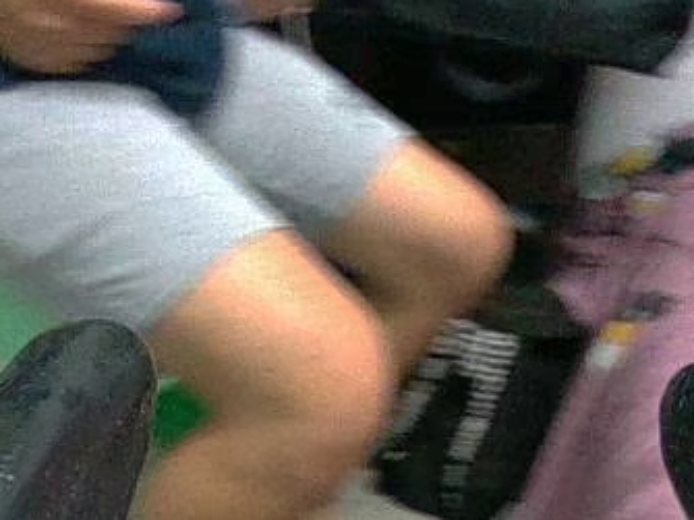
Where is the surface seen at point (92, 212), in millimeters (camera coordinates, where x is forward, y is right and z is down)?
(580, -174, -31)

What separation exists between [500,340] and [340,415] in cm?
53.8

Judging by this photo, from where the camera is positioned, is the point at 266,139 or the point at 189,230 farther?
the point at 266,139

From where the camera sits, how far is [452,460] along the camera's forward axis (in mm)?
1086

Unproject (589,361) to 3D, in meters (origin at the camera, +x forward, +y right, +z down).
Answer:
(1.006, 0.294, 0.125)

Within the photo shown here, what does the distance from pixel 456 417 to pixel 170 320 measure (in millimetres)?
596

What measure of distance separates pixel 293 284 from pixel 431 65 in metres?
0.512

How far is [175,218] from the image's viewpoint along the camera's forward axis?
58.5cm

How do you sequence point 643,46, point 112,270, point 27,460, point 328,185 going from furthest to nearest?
point 643,46
point 328,185
point 112,270
point 27,460

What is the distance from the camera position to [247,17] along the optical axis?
82.0cm

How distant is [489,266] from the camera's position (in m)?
0.780

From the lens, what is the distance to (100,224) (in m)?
0.579

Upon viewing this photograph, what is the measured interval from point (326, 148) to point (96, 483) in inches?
27.05

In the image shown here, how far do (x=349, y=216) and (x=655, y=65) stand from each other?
0.458 meters

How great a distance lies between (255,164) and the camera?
761 millimetres

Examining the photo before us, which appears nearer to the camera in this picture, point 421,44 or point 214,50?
point 214,50

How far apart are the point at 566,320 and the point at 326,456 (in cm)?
62.3

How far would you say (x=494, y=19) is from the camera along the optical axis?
957 millimetres

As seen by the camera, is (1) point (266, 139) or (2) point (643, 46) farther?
(2) point (643, 46)

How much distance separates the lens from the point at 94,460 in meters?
0.079

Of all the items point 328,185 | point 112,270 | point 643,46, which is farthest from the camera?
point 643,46

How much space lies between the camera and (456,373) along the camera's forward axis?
3.519 ft

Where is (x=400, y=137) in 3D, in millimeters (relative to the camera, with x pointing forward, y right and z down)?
(783, 49, -110)
